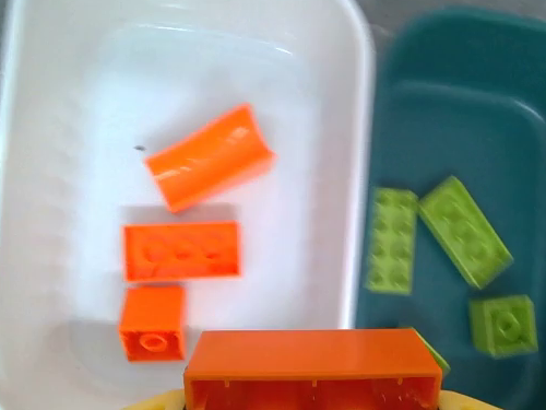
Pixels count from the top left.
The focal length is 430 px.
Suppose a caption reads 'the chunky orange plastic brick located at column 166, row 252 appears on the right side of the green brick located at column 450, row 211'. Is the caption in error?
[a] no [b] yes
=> b
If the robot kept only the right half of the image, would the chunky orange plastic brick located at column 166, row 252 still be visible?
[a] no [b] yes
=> a
